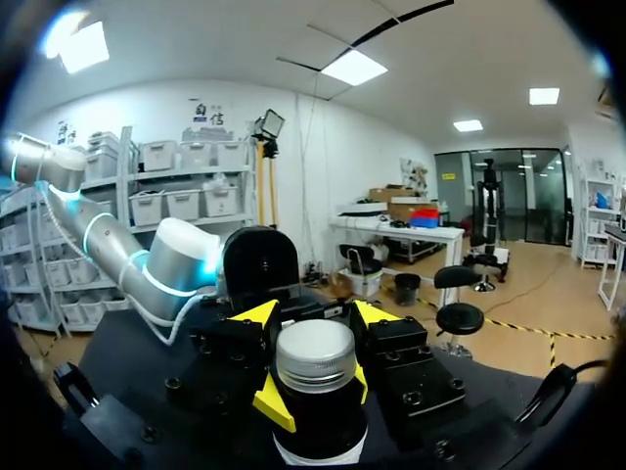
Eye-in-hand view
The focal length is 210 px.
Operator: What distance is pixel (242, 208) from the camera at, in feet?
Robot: around 6.2 feet
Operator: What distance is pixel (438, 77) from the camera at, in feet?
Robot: around 5.5 feet
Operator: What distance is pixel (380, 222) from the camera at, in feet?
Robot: around 6.7 feet
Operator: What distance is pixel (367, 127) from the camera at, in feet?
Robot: around 9.9 feet
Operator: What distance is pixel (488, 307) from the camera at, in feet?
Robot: around 4.6 feet
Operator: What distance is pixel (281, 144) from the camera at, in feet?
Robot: around 7.4 feet
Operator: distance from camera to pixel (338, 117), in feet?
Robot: around 8.8 feet
